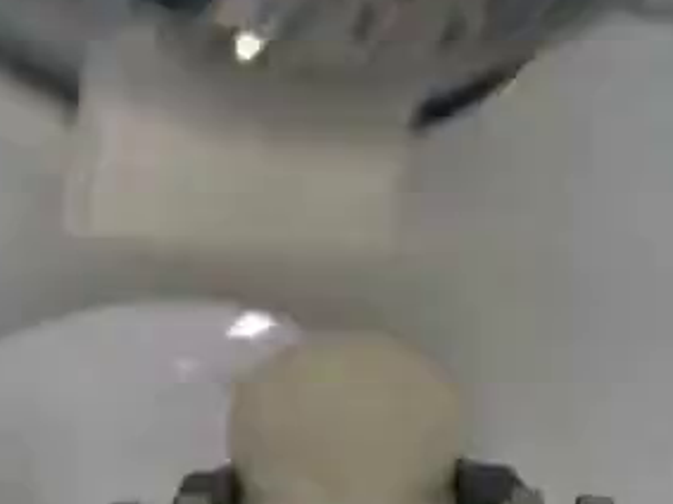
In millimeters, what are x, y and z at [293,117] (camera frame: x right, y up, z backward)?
(-11, 33, -194)

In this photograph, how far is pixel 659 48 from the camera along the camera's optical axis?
0.49 metres

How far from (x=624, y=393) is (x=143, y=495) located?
0.27 metres

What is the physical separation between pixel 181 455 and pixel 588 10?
0.846 feet

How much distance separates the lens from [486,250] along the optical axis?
432 millimetres

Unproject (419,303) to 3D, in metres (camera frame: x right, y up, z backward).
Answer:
(0.044, -0.028, -0.414)

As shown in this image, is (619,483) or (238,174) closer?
(238,174)

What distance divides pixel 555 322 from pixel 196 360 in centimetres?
20.5

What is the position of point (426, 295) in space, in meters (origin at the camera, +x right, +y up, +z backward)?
(0.048, -0.024, -0.416)

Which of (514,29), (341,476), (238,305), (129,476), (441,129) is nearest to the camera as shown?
(341,476)

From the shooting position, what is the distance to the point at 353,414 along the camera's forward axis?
177mm

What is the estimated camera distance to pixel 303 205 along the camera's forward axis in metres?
0.20

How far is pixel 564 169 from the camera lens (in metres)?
0.46

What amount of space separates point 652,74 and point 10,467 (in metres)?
0.42

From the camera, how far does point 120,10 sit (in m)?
0.17

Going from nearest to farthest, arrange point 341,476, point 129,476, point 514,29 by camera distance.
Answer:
point 341,476 < point 514,29 < point 129,476

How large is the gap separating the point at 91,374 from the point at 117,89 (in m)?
0.19

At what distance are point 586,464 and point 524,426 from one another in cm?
4.5

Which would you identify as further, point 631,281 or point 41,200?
point 631,281

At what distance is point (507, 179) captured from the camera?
1.453 ft

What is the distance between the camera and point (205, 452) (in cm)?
36.1

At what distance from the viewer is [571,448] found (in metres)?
0.43

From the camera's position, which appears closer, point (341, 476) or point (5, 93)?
point (341, 476)
